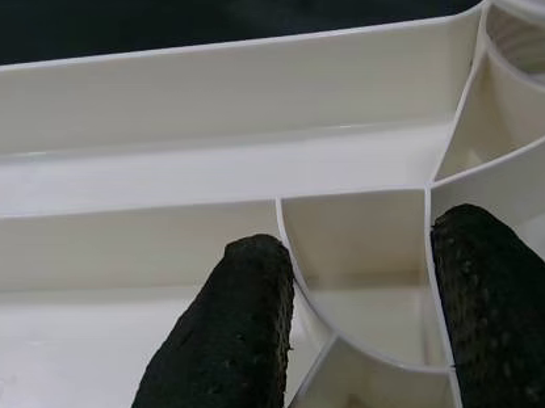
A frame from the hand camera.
[request] I need to know which is nearer the camera, pixel (x=8, y=188) or pixel (x=302, y=392).
[reply] Pixel (x=302, y=392)
[request] I need to know which is nearer the camera, pixel (x=13, y=399) or pixel (x=363, y=200).
[reply] Pixel (x=363, y=200)
[request] I need to know which is nearer the camera, pixel (x=25, y=252) or pixel (x=231, y=314).
[reply] Pixel (x=231, y=314)
